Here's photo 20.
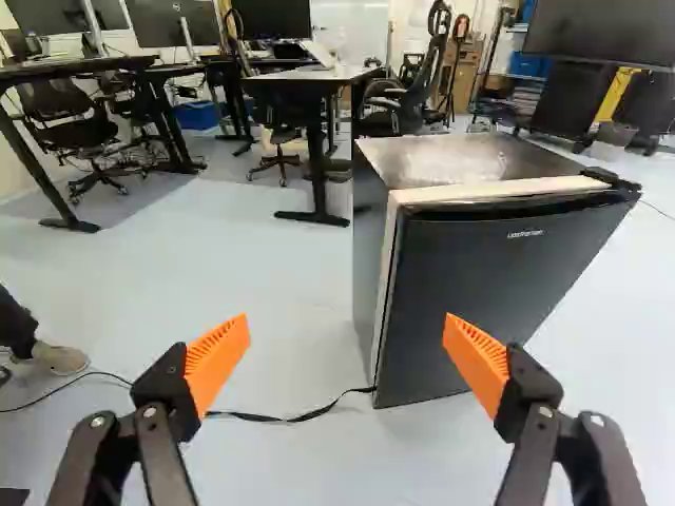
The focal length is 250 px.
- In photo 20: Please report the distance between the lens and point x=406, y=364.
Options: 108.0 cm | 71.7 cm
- 71.7 cm
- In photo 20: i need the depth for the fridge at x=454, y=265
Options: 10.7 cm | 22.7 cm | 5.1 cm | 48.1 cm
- 48.1 cm
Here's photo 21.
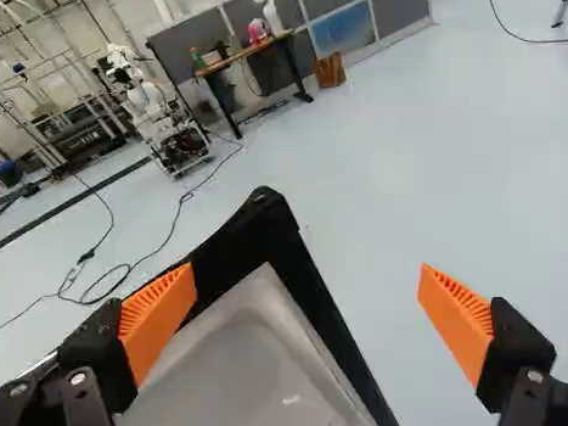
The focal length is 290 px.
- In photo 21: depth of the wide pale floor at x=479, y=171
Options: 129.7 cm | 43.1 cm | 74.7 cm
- 129.7 cm
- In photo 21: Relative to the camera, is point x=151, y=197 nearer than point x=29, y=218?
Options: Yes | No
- Yes
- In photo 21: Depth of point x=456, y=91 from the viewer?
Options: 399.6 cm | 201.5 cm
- 201.5 cm
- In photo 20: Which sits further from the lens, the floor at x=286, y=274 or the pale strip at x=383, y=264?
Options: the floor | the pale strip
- the floor
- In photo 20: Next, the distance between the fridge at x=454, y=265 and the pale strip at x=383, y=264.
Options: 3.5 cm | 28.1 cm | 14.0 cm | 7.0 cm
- 14.0 cm
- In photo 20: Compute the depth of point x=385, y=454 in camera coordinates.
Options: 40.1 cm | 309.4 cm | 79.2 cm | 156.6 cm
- 79.2 cm
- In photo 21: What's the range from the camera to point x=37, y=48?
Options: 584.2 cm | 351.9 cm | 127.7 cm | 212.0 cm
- 584.2 cm
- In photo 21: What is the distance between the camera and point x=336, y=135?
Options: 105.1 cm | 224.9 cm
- 224.9 cm
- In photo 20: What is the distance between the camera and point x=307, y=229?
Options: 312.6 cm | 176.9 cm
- 176.9 cm
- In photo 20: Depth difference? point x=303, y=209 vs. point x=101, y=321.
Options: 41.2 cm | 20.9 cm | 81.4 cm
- 81.4 cm
